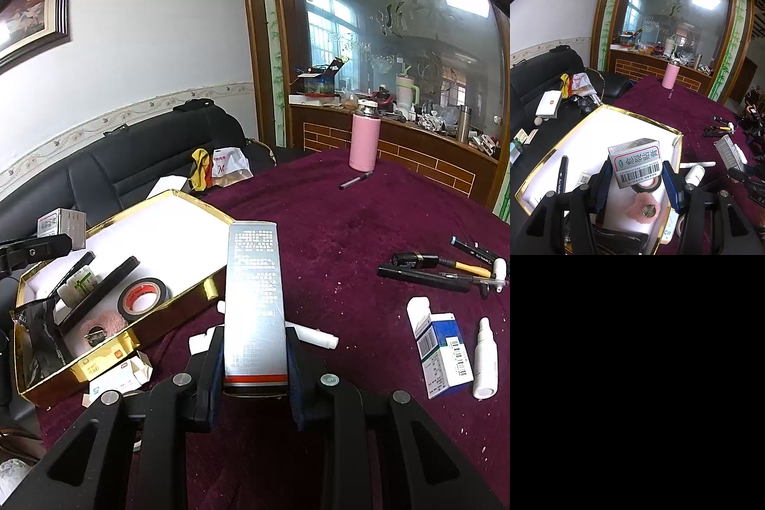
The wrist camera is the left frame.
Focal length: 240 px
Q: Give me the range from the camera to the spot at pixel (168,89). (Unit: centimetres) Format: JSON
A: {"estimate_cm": 116.1}
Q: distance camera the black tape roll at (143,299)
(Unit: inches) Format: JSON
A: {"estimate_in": 10.2}
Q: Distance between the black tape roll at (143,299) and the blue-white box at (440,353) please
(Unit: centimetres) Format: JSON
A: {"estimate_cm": 31.7}
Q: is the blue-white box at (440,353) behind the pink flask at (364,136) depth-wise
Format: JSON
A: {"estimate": false}
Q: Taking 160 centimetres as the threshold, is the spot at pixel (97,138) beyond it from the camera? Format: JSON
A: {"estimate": false}
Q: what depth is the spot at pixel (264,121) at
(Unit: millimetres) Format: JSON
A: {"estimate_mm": 1512}
